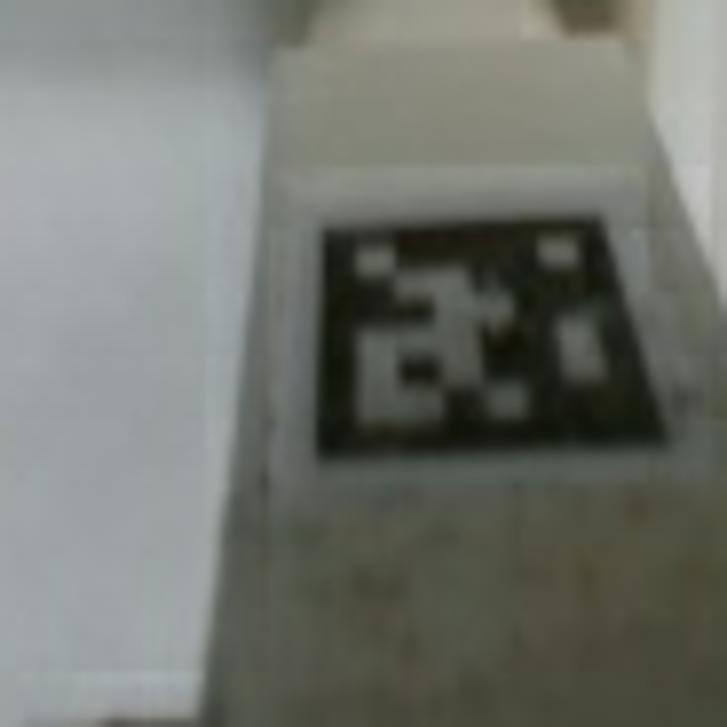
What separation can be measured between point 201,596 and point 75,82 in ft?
0.121

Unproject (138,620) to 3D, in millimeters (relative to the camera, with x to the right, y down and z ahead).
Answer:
(-26, 17, 150)

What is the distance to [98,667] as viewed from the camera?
0.151 metres

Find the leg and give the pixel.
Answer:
[470,296]

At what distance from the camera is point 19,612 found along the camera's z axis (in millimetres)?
150

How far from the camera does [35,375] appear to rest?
144 millimetres

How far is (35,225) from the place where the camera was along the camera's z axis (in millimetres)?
140

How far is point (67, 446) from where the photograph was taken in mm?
146

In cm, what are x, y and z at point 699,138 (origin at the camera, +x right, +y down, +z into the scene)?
(3.0, -1.1, 11.1)

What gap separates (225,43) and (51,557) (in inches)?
1.61

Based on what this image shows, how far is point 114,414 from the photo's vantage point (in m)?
0.145

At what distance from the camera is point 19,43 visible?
136 mm

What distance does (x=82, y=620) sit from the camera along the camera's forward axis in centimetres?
15.0
